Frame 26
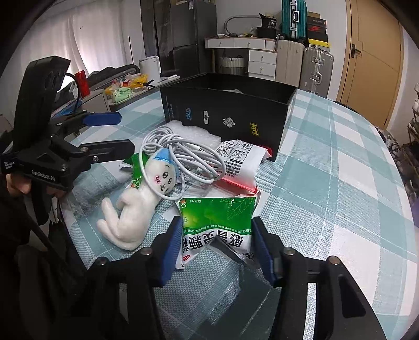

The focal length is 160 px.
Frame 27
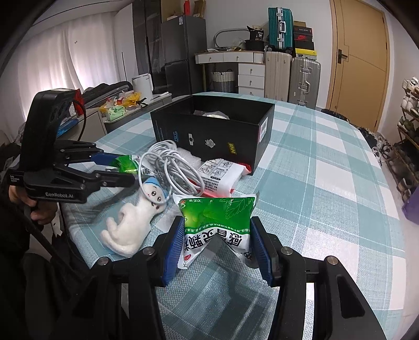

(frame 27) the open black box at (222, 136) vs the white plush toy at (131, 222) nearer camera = The white plush toy.
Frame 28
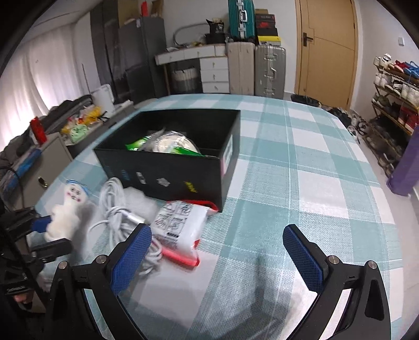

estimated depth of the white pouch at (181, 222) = 14.3 cm.
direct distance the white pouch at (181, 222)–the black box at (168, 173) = 5.0 cm.
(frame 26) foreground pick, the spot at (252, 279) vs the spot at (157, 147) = The spot at (252, 279).
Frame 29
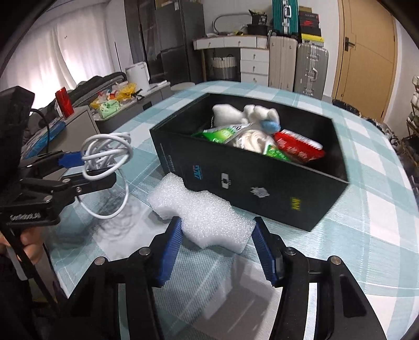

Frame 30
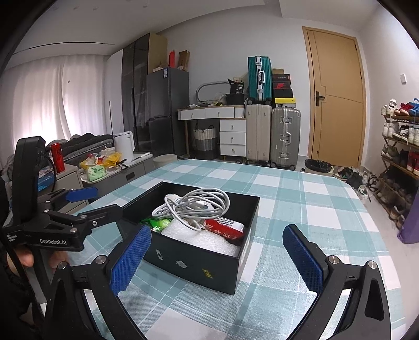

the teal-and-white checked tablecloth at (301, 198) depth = 35.5 cm.
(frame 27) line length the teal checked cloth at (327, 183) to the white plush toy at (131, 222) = 25.6 cm.
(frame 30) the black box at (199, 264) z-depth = 14.8 cm.
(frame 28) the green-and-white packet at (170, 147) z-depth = 20.5 cm.
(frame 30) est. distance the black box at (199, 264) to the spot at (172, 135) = 234.2 cm.
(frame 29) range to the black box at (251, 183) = 12.9 cm.
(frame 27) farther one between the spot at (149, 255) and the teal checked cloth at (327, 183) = The teal checked cloth at (327, 183).
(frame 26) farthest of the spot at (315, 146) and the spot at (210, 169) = The spot at (315, 146).
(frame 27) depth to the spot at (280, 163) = 23.6 cm.
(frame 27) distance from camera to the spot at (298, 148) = 27.1 cm.
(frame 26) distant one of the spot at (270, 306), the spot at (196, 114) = The spot at (196, 114).
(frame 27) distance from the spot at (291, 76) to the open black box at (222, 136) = 184.6 cm.
